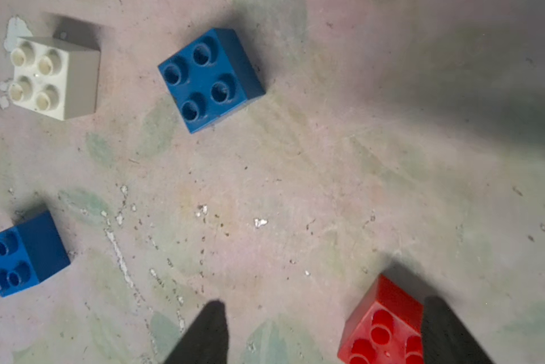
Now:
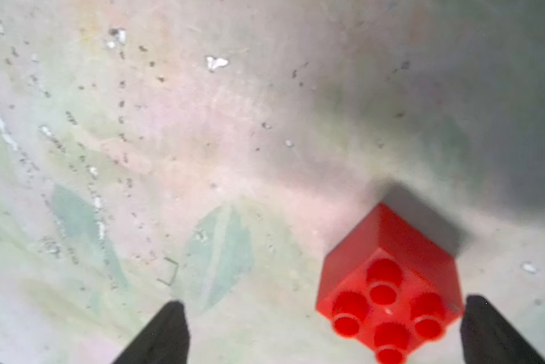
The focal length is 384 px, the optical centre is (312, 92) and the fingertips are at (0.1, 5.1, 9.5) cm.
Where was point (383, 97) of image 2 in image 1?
[362, 239]
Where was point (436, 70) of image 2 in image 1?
[391, 220]
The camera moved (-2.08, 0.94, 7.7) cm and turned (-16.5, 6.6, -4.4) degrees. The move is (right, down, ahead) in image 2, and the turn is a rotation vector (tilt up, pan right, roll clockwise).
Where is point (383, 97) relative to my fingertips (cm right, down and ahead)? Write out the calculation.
Same point in image 1: (362, 239)
Lens distortion: small
With the camera's turn undone = (362, 239) rotated by (16.5, -6.6, 4.4) degrees = (309, 123)
Shift in x = 309 − 383 = -74 px
Pixels from centre = 309 − 312 = -3 px
Depth = (focal length × move right − pixels from centre × move ahead) ÷ shift = (384 × (-2.08) − (-3) × 7.7) ÷ (-74) = (-798.72 − (-23.1)) ÷ (-74) = -775.62 ÷ (-74) = 10.5 cm
Right of the camera = (x − centre x) × depth ÷ focal length = (383 − 312) × 10.5 ÷ 384 = 1.9 cm
Down from the camera = (y − centre y) × depth ÷ focal length = (97 − 92) × 10.5 ÷ 384 = 0.1 cm
Offset = (right, down, depth) − fingertips = (1.9, 0.1, 10.5) − (0.1, 5.1, 9.5) = (1.8, -5.0, 1.0) cm
Between the fingers? no
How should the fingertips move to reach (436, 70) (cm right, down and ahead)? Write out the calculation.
Same point in image 1: (391, 220)
Lens distortion: small
With the camera's turn undone = (391, 220) rotated by (16.5, -6.6, 4.4) degrees = (337, 108)
Shift in x = 337 − 436 = -99 px
Pixels from centre = 337 − 312 = 25 px
Depth = (focal length × move right − pixels from centre × move ahead) ÷ shift = (384 × (-2.08) − 25 × 7.7) ÷ (-99) = (-798.72 − 192.5) ÷ (-99) = -991.22 ÷ (-99) = 10.0 cm
Right of the camera = (x − centre x) × depth ÷ focal length = (436 − 312) × 10.0 ÷ 384 = 3.2 cm
Down from the camera = (y − centre y) × depth ÷ focal length = (70 − 92) × 10.0 ÷ 384 = -0.6 cm
Offset = (right, down, depth) − fingertips = (3.2, -0.6, 10.0) − (0.1, 5.1, 9.5) = (3.1, -5.7, 0.5) cm
Between the fingers? no
